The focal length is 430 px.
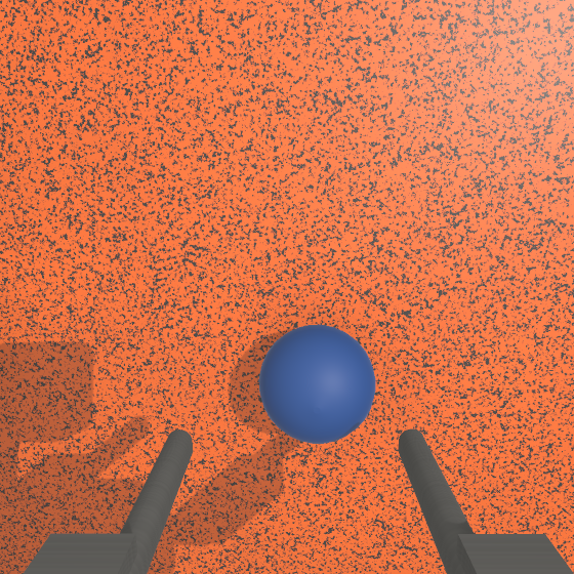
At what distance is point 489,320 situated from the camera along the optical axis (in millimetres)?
187

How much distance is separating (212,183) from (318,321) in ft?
0.25

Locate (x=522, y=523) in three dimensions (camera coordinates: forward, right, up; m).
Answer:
(0.207, 0.112, -0.113)

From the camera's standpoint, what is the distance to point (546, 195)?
0.574 feet

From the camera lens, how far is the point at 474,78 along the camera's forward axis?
0.17 meters

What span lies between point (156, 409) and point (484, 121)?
191mm

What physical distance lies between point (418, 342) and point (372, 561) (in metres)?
0.12

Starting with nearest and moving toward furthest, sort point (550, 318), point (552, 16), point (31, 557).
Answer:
point (552, 16) < point (550, 318) < point (31, 557)

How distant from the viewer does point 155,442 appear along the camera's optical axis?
8.29 inches

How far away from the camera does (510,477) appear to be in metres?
0.20

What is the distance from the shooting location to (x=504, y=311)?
7.32 inches

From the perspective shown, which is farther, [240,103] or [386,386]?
[386,386]

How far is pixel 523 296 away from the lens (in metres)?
0.18

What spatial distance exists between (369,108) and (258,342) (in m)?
0.11

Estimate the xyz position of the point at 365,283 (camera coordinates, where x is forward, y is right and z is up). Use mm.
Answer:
(187, 34, 2)

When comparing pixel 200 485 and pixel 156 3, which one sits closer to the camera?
pixel 156 3

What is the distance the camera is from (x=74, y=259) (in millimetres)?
194

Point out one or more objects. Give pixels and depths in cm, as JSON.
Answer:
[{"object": "ball", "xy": [317, 383], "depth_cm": 15.1}]
